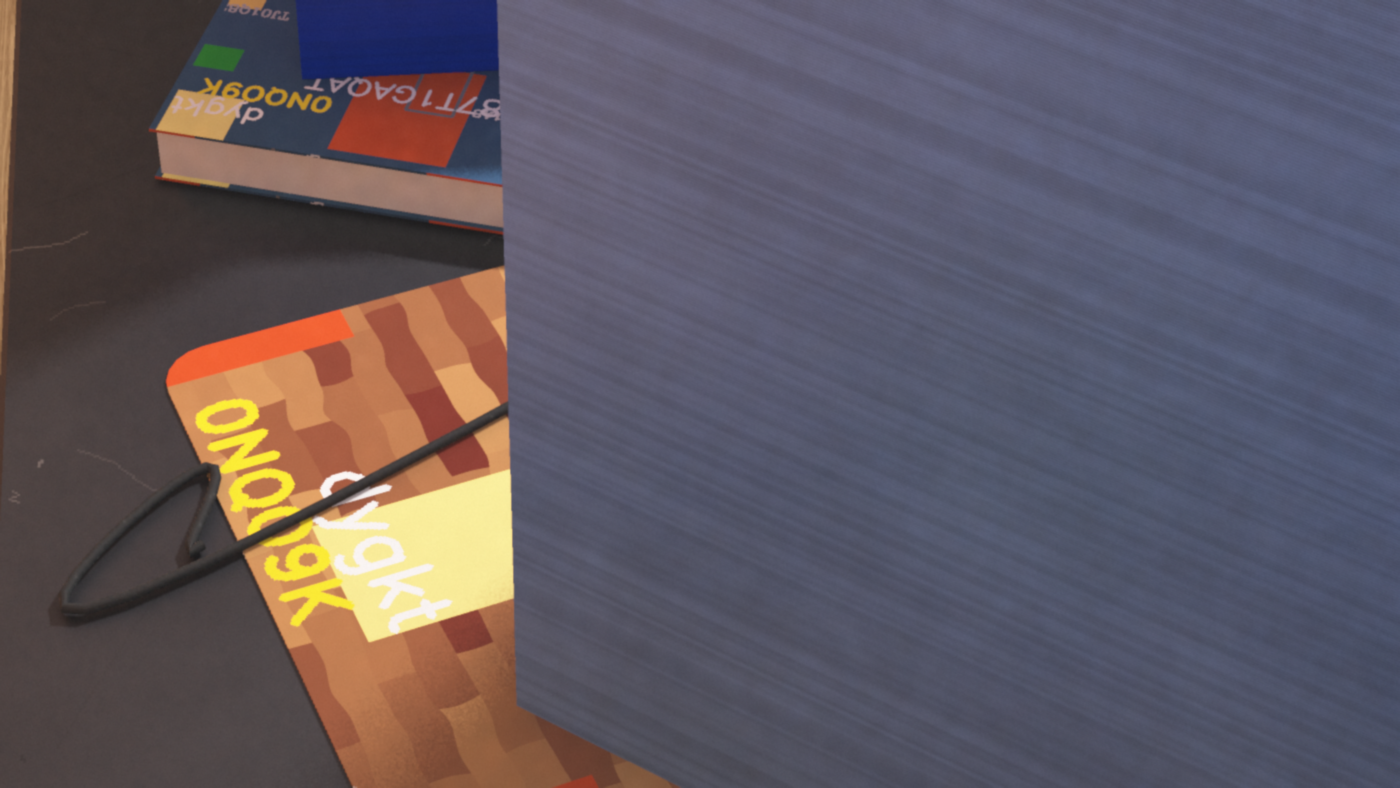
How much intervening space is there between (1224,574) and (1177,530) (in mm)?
13

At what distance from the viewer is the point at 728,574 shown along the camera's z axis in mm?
702

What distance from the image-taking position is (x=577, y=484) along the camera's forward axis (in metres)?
0.713

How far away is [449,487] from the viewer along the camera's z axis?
838 mm

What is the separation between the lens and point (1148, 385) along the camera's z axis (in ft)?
1.954

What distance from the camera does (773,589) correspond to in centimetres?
69.6

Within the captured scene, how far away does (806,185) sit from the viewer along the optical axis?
61.4 centimetres

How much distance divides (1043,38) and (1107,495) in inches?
4.19

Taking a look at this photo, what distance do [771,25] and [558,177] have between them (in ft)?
0.257

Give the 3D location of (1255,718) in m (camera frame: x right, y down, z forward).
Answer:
(0.115, 0.067, 0.634)

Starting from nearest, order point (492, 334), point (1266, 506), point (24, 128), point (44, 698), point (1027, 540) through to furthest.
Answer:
1. point (1266, 506)
2. point (1027, 540)
3. point (44, 698)
4. point (492, 334)
5. point (24, 128)

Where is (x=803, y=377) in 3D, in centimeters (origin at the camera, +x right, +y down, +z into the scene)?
(2.2, -0.3, 64.9)

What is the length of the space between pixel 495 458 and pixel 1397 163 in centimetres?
36.6

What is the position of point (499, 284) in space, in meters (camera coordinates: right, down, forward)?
(-0.059, -0.032, 0.901)

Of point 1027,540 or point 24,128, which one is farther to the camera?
point 24,128

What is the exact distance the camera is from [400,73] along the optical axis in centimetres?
94.0

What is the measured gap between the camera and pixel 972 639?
2.194ft

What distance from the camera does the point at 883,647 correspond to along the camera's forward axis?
2.254ft

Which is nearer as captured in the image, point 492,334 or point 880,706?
point 880,706

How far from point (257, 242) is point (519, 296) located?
248 mm

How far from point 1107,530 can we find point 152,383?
34.1 cm

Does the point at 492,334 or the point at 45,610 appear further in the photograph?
the point at 492,334

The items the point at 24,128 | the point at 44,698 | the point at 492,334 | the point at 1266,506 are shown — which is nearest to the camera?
the point at 1266,506
